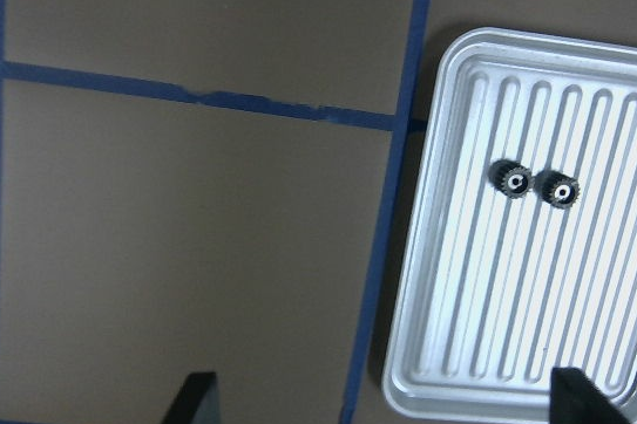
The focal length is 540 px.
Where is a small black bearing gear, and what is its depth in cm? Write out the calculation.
Position in the image: (510, 177)
Endpoints: (493, 164), (527, 190)
Span in pixels = sqrt((527 - 493)**2 + (190 - 164)**2) = 43 px
True span ~ 2.7 cm
Depth = focal length * true span / span in pixels = 540 * 2.7 / 43 = 33.9 cm
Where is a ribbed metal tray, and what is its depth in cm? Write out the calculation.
Position in the image: (521, 286)
Endpoints: (526, 423), (593, 44)
Span in pixels = sqrt((593 - 526)**2 + (423 - 44)**2) = 385 px
True span ~ 26.0 cm
Depth = focal length * true span / span in pixels = 540 * 26.0 / 385 = 36.5 cm
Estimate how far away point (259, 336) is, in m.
0.36
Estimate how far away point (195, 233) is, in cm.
34.1
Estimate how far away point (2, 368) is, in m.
0.35
